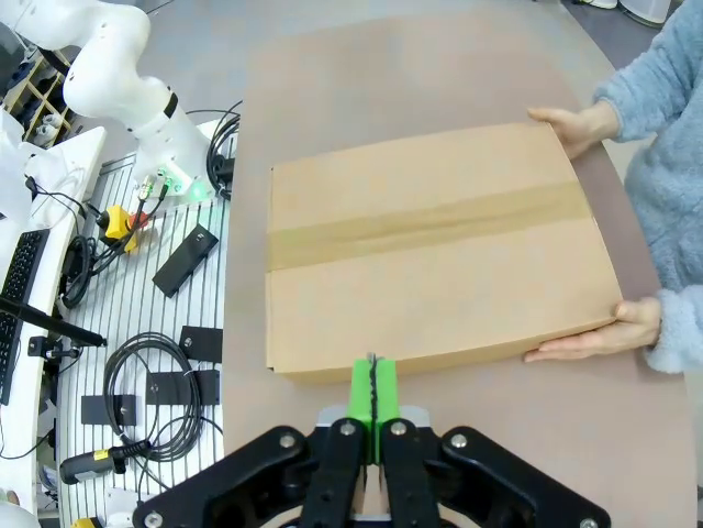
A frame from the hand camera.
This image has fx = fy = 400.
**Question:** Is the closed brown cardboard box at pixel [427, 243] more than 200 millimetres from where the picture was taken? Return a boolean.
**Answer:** True

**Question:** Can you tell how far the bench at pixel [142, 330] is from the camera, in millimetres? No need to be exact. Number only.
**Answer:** 690

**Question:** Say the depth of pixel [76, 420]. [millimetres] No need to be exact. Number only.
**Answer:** 634

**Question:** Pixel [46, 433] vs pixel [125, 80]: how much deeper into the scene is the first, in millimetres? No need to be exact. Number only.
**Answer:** 116

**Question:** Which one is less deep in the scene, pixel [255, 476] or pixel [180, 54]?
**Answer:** pixel [255, 476]

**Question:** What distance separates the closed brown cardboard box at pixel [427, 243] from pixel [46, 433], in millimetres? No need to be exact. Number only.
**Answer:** 880

